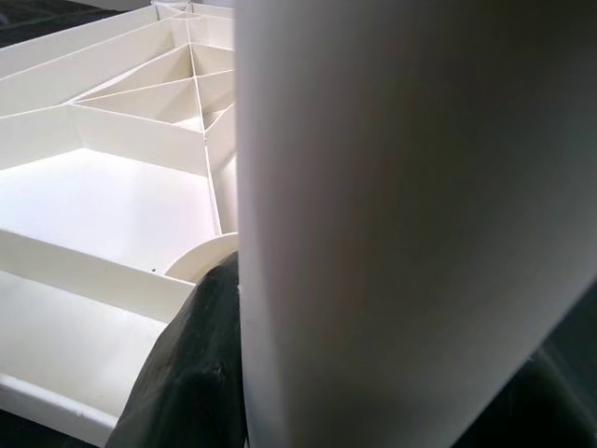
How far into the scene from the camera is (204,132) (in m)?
0.229

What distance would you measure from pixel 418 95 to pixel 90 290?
0.161m

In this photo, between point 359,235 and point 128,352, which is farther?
point 128,352

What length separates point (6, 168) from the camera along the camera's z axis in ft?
0.755

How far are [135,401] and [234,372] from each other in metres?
0.015

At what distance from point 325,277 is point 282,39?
0.032 m

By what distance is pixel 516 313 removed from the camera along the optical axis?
5.7 centimetres

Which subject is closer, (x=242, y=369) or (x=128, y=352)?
(x=242, y=369)

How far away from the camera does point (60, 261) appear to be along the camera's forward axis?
153 millimetres

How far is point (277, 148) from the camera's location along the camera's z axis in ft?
0.160

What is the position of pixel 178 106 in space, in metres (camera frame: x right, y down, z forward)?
(-0.091, -0.086, 0.288)

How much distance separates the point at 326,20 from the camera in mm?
40

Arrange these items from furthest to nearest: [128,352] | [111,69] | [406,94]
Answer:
[111,69] → [128,352] → [406,94]

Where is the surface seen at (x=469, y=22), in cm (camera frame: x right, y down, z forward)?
(1.8, -2.0, 3.8)

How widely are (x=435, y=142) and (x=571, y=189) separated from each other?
0.061ft

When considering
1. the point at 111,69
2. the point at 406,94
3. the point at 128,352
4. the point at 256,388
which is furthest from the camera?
the point at 111,69

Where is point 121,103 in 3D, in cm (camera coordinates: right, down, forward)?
(-12.3, -8.1, 26.2)

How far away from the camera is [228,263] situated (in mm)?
76

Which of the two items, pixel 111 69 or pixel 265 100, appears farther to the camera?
pixel 111 69

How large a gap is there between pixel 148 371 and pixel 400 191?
1.88 inches

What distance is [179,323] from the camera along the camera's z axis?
0.064m

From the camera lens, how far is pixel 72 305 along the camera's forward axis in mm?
159
